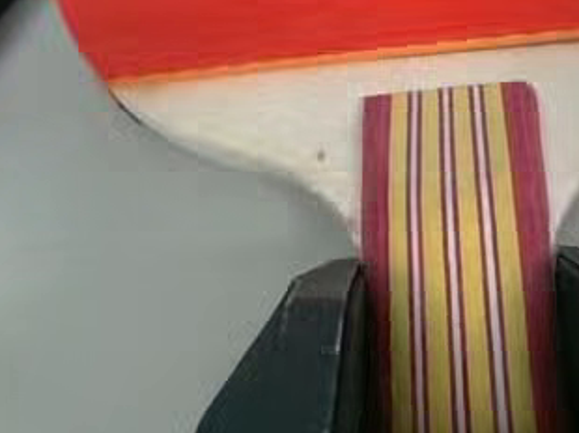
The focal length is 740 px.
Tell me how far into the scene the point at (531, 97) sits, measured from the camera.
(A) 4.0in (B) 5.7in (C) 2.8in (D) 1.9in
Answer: (A) 4.0in
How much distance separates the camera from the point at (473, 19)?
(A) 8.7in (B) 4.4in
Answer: (B) 4.4in
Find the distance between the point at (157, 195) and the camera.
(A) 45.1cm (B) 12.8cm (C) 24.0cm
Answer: (B) 12.8cm
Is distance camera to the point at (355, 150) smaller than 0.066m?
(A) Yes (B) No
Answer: (B) No
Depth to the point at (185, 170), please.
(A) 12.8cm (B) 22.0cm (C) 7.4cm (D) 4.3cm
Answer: (A) 12.8cm
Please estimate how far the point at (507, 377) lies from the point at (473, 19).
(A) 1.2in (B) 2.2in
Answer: (B) 2.2in
